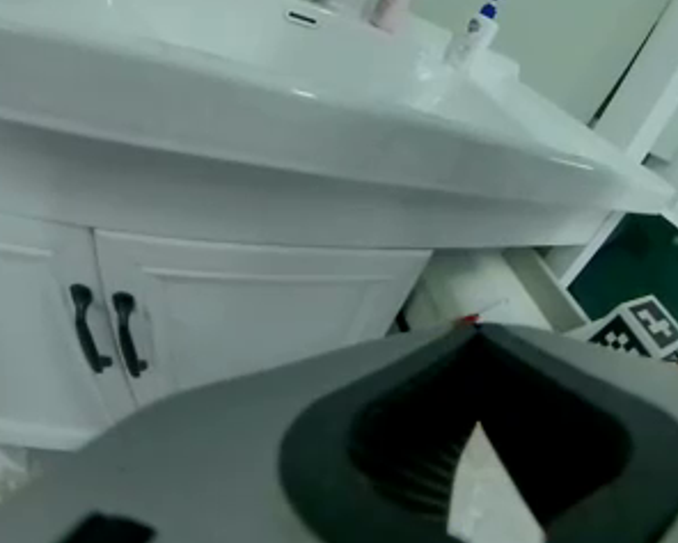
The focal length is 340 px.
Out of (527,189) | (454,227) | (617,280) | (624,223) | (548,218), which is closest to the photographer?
(527,189)

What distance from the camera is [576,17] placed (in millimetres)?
707

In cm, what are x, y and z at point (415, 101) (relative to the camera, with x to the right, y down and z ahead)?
(12.1, -29.4, 55.1)

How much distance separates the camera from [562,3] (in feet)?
2.20

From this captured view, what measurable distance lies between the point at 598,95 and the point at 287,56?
129.4 centimetres

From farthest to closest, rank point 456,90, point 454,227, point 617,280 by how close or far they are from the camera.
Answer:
point 617,280
point 456,90
point 454,227

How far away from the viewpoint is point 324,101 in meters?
0.17

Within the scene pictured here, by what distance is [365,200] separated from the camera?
0.879 ft

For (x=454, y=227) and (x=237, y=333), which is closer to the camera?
(x=454, y=227)

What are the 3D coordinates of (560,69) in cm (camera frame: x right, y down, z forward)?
(72.9, -67.8, 87.2)

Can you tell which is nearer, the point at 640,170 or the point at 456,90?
the point at 640,170

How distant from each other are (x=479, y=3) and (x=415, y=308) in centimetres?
81.3

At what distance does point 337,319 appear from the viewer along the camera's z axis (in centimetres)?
39.6

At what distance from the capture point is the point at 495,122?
0.44 m

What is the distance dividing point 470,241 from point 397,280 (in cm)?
8.7

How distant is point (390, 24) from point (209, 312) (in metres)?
0.48

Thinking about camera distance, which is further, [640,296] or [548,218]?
[640,296]

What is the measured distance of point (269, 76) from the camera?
6.28 inches

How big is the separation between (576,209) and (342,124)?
1.124 ft

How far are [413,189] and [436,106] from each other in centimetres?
37.1

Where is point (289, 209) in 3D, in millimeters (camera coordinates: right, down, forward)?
(-36, -43, 261)

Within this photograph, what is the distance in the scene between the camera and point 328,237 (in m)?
0.29

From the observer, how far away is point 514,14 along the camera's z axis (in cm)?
70.2
